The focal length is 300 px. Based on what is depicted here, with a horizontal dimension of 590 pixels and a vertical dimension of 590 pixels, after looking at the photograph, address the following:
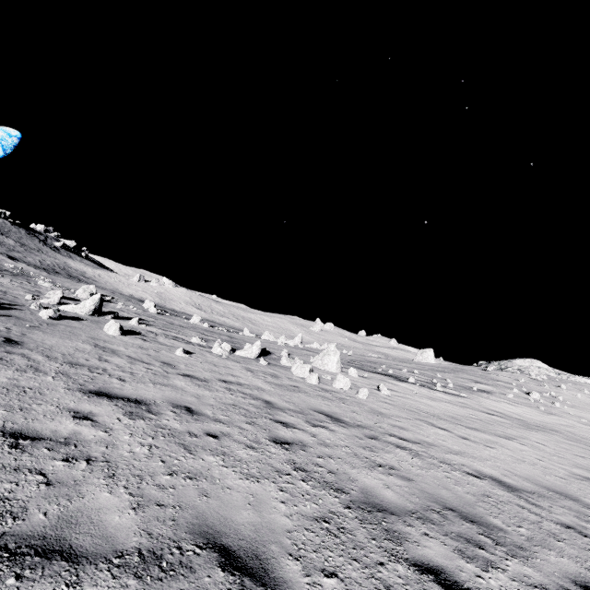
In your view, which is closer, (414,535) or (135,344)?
(414,535)

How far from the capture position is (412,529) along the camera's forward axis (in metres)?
4.26

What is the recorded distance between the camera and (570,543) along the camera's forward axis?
4949 mm

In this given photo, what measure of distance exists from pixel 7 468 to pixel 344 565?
158 inches

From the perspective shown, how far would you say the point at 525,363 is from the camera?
127 feet

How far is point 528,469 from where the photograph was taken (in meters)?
8.16

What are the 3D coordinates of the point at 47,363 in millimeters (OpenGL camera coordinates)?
(-6054, -1680, -7215)

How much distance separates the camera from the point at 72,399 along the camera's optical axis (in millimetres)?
5641

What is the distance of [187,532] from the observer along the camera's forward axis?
3.19 metres

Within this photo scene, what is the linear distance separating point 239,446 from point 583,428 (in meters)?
21.0

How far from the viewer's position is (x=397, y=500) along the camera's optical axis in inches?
195

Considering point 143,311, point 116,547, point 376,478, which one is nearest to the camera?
point 116,547

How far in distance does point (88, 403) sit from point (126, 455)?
206 centimetres

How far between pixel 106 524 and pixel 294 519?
7.13 ft

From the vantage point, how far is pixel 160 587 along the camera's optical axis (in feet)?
8.30

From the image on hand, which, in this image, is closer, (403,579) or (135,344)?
(403,579)

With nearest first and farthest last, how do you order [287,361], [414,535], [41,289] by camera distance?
1. [414,535]
2. [287,361]
3. [41,289]

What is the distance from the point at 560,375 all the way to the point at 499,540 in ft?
148

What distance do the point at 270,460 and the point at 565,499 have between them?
23.1 feet

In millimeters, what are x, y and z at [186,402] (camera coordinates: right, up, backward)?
(-2566, -2544, -6988)

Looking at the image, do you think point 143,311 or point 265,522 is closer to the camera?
point 265,522

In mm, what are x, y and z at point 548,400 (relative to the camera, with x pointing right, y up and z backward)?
(19075, -7928, -22156)

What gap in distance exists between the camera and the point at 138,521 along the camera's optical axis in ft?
10.4
